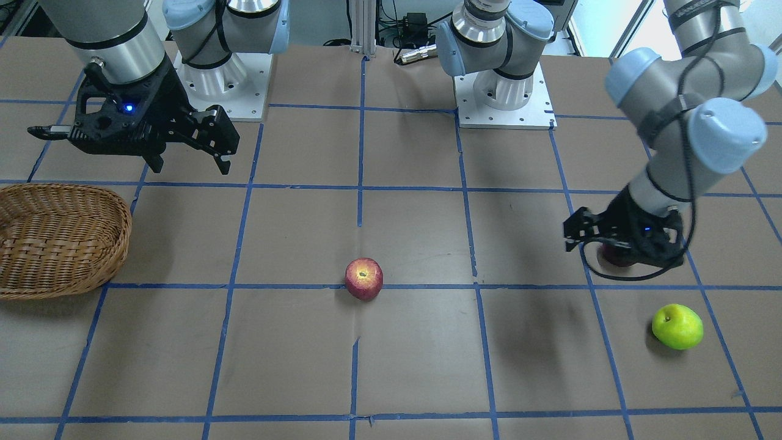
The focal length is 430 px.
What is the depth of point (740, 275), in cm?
90.4
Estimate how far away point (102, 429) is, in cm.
70.5
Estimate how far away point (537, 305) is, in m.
0.85
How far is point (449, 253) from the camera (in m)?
0.90
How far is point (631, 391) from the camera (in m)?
0.78
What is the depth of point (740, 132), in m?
0.45
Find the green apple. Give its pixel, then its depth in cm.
(677, 326), 76.8 cm
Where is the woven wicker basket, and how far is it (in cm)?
(56, 240), 85.4 cm
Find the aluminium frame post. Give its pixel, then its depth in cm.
(361, 13), 109.0 cm
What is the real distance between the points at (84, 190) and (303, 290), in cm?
49.0
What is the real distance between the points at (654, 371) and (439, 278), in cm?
43.5
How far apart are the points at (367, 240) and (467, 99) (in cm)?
47.6
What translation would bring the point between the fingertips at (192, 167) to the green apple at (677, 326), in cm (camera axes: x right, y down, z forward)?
78.6, 26.2, 19.1
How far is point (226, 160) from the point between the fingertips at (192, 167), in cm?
6.2
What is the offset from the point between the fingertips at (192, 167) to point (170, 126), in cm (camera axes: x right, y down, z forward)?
1.4, -3.6, -8.6
